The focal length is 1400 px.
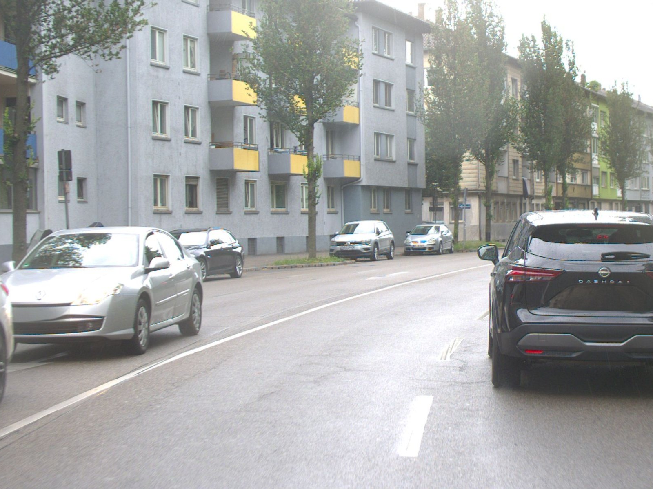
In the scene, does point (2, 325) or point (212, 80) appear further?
point (212, 80)

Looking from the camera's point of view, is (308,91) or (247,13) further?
(247,13)

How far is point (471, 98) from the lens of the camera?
70284mm

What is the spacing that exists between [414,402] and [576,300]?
1.71 metres

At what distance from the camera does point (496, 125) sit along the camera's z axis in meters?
71.6

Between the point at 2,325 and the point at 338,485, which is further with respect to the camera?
the point at 2,325

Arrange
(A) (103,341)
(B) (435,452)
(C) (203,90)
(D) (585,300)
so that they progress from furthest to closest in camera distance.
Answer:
(C) (203,90), (A) (103,341), (D) (585,300), (B) (435,452)

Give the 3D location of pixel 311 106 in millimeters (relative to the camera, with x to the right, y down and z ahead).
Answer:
(-568, -5053, 51557)

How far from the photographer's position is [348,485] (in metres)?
8.19

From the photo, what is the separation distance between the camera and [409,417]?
437 inches

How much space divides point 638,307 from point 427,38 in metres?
68.4

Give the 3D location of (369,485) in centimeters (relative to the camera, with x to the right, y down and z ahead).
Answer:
(25, 141, 820)

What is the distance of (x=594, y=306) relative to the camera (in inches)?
442

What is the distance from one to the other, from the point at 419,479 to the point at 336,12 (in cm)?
4362

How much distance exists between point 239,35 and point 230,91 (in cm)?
230

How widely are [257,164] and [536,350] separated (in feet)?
150

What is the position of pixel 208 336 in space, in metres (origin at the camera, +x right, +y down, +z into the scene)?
(-1.54, 1.20, 18.35)

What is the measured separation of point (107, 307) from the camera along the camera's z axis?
49.7 feet

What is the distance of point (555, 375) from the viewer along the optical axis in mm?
11391

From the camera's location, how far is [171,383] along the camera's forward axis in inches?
515

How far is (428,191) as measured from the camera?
259 ft

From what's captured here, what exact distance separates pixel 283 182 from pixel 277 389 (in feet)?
161

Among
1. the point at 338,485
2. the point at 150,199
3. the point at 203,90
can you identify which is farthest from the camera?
the point at 203,90
